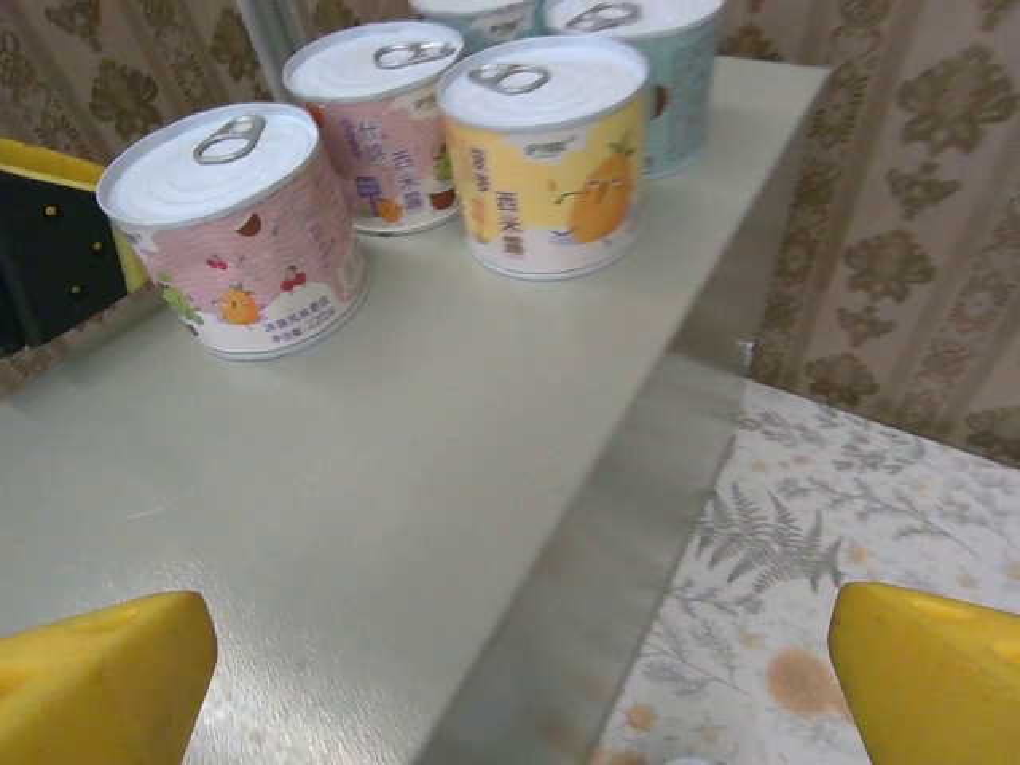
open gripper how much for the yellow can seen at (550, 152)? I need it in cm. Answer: About 7.0 cm.
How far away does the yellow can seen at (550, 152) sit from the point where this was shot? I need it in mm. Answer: Estimated at 203 mm.
